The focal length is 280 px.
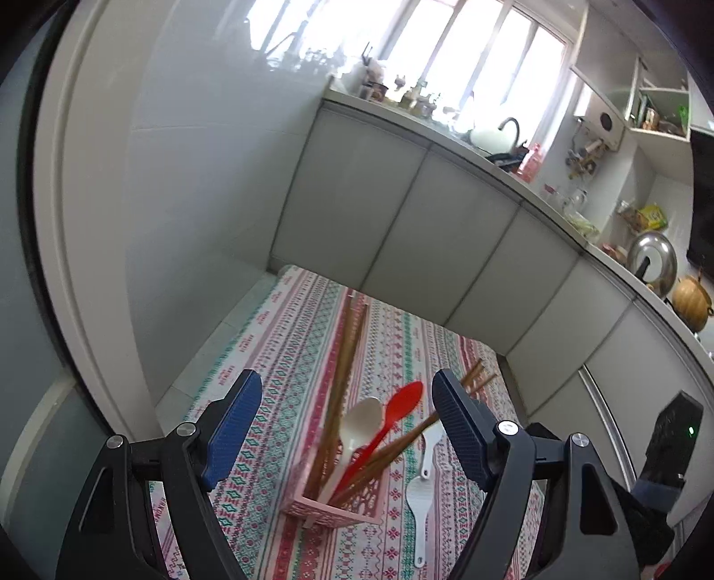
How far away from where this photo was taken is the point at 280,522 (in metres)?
0.221

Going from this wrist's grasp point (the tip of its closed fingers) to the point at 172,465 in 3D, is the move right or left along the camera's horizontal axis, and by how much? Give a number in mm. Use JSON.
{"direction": "left", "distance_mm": 48}

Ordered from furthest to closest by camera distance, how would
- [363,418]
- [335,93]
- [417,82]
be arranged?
[417,82], [335,93], [363,418]

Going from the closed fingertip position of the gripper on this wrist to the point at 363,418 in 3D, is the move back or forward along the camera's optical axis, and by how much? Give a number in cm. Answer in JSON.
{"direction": "forward", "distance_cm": 10.2}

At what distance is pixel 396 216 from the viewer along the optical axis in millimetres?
955

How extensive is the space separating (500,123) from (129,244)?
139.0 cm

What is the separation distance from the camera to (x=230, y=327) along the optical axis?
846mm

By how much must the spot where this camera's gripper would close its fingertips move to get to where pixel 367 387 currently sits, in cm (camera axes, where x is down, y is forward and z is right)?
(10.8, 31.2, 3.3)

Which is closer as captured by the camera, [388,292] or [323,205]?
[323,205]

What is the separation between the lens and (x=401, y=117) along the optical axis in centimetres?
75.2

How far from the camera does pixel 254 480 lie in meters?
0.250

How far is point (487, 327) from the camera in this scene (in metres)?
1.144

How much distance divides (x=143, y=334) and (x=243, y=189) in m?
0.409

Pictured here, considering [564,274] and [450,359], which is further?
[564,274]

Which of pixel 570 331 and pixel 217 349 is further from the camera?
pixel 570 331

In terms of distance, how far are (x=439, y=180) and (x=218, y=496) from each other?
101.6cm

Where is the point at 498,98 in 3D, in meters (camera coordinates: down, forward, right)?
(-1.209, 1.113, 0.895)

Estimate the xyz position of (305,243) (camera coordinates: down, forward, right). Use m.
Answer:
(-0.231, 1.063, -0.169)

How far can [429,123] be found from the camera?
1226 millimetres

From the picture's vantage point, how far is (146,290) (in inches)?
15.02

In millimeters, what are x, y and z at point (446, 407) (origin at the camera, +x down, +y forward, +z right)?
(41, 96, 38)

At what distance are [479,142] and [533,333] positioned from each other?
3.080ft

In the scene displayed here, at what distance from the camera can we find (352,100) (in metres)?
0.742

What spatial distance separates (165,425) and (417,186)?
1.060 m

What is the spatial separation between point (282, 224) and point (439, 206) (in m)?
0.602

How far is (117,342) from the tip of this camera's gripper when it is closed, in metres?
0.221

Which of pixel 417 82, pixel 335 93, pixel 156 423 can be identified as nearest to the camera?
pixel 156 423
